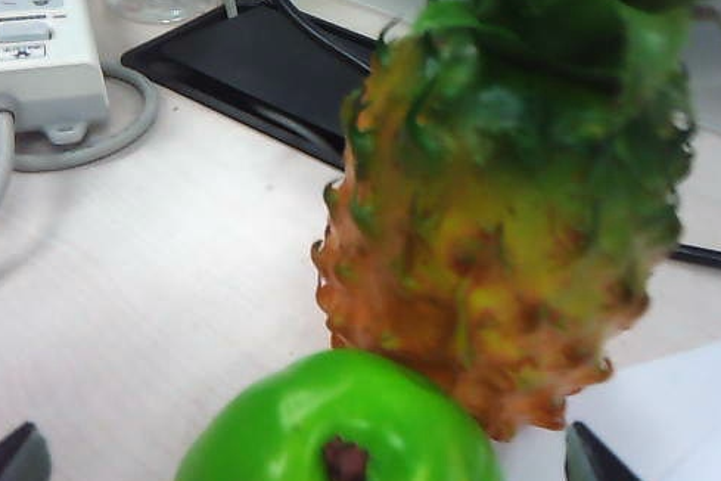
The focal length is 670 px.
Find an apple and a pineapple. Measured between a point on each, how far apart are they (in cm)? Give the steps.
Apple: pixel (345, 455), depth ≈ 13.0 cm
Pineapple: pixel (507, 245), depth ≈ 14.7 cm
Gap in the image plane ≈ 5.2 cm
Depth gap = 14.7 - 13.0 = 1.7 cm
Total distance = √(gap in the image plane² + depth gap²) = √(5.2² + 1.7²) = 5.5 cm
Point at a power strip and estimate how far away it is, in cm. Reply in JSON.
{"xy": [15, 18], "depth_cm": 30.0}
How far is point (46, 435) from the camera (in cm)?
19.9
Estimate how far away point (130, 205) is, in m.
0.277
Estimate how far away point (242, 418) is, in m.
0.140
